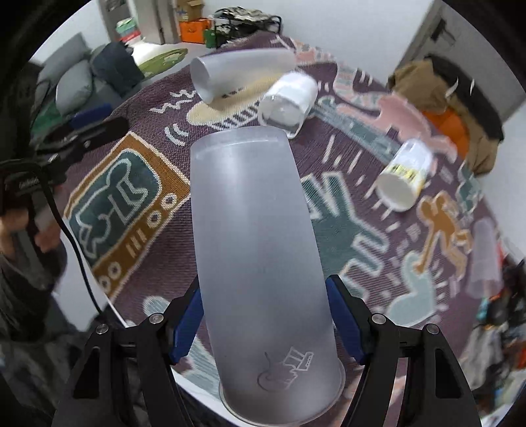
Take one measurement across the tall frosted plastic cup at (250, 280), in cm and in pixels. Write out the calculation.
Real size ≈ 6.3 cm
Edge pixels: (200, 291), (321, 265)
Apparent size = √((321 - 200)² + (291 - 265)²) = 124 px
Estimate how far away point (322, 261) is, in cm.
22.0
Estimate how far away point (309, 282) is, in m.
0.10
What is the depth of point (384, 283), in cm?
21.8
